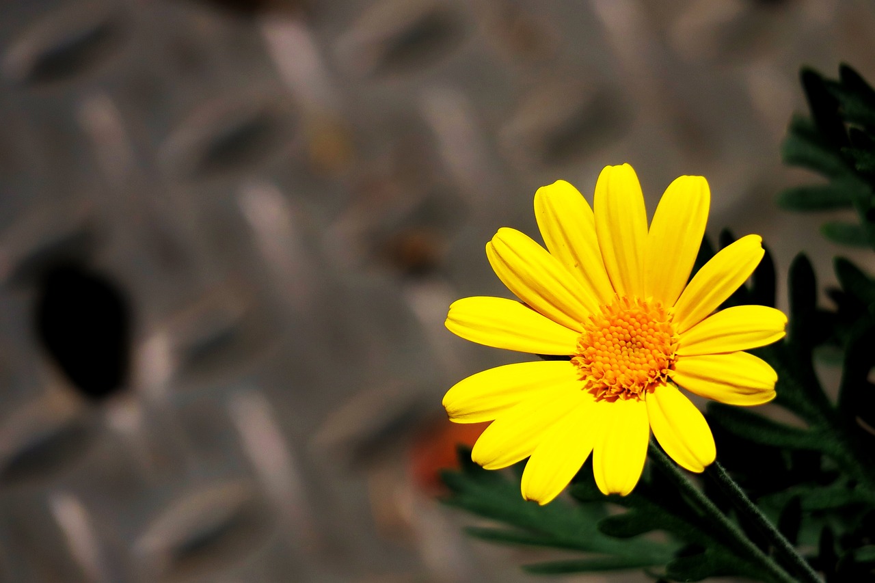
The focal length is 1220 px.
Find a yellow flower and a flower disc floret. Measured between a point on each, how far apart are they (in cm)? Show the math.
Yellow flower: at (612, 335), depth ~ 17.3 cm
Flower disc floret: at (625, 349), depth ~ 16.9 cm
Difference in the image plane ~ 0.2 cm
Depth difference = 17.3 - 16.9 = 0.4 cm
Distance = sqrt(difference in the image plane**2 + depth difference**2) = sqrt(0.2**2 + 0.4**2) = 0.4 cm
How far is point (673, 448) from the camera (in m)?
0.155
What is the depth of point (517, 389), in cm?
16.9
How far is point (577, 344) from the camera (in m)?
0.176
